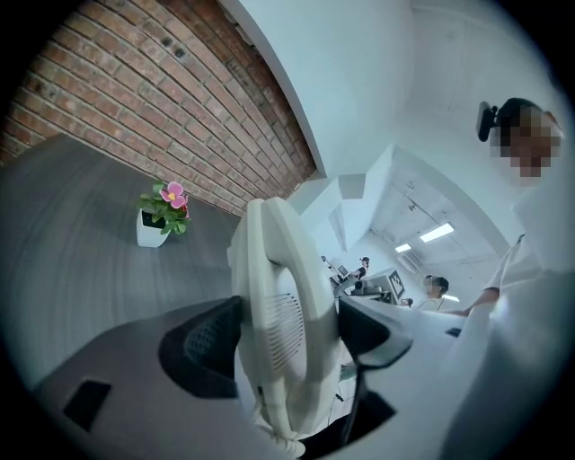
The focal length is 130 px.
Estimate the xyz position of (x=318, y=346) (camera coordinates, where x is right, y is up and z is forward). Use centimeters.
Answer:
(2.2, -8.3, 7.9)

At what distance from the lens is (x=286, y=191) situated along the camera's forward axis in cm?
102.9

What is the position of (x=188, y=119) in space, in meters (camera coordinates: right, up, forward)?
(-0.386, 0.437, 0.369)

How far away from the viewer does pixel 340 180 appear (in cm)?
101.6

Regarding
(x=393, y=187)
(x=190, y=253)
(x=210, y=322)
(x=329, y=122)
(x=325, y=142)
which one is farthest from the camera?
(x=393, y=187)

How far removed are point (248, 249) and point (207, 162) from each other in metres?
0.64

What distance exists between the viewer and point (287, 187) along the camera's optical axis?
3.295ft

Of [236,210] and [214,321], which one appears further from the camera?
[236,210]

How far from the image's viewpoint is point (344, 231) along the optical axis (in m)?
2.50

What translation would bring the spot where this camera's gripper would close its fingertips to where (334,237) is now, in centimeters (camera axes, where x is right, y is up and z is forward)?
(105.3, -9.5, 285.8)

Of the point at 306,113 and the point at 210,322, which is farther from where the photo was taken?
the point at 306,113

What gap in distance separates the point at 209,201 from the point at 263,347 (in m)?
0.76

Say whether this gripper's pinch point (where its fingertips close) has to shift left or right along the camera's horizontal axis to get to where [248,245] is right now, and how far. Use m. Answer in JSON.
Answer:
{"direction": "left", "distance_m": 0.041}

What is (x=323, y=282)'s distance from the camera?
0.10 meters

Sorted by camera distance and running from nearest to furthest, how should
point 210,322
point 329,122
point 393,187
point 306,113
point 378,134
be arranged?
point 210,322 → point 306,113 → point 329,122 → point 378,134 → point 393,187

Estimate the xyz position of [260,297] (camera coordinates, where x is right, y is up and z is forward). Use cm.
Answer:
(-2.1, -5.2, 9.9)

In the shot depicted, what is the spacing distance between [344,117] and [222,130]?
2.309 ft

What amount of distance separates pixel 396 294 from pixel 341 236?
3077mm

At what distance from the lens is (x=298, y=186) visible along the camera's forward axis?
1080mm

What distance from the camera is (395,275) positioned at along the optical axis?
242 mm

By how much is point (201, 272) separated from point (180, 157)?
19.52 inches

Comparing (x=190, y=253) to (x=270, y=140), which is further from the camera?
(x=270, y=140)

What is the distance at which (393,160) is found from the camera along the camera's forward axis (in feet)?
3.49

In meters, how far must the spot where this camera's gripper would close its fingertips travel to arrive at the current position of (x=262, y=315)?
0.03

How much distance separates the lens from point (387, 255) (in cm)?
446.4

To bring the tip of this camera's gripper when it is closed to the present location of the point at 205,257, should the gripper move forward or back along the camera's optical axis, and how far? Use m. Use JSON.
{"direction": "forward", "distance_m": 0.269}

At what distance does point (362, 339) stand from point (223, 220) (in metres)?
0.73
